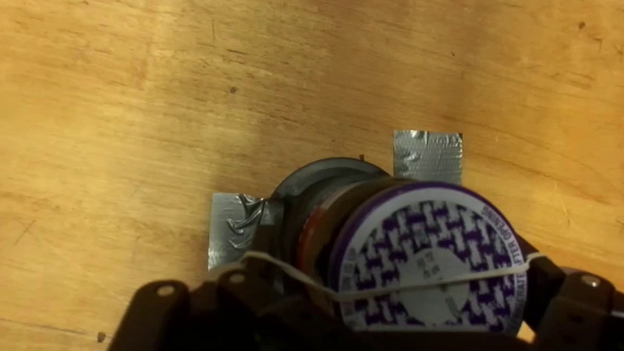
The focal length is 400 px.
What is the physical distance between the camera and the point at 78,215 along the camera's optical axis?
23.5cm

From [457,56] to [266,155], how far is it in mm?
143

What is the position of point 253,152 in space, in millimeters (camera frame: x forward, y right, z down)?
(249, -37, -14)

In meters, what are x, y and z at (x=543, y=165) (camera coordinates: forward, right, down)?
(0.277, 0.159, -0.006)

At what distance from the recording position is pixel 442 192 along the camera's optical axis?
123 mm

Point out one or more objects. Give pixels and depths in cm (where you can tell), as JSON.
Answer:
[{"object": "lid", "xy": [428, 257], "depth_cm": 12.0}, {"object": "rubber band", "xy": [348, 296]}]

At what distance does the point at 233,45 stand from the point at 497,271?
0.196 m

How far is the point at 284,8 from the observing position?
25.2cm

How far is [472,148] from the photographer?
270 millimetres

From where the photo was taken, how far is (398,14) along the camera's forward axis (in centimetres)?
26.2

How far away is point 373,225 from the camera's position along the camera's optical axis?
11.9cm

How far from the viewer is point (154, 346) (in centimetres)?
8.6

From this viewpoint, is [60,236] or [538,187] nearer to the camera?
[60,236]

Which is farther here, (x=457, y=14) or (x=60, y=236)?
(x=457, y=14)

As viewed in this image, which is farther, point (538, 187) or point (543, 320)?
point (538, 187)

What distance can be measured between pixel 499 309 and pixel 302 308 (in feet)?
0.221

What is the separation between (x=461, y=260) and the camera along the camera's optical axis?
0.122m

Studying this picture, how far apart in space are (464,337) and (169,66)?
0.218 metres
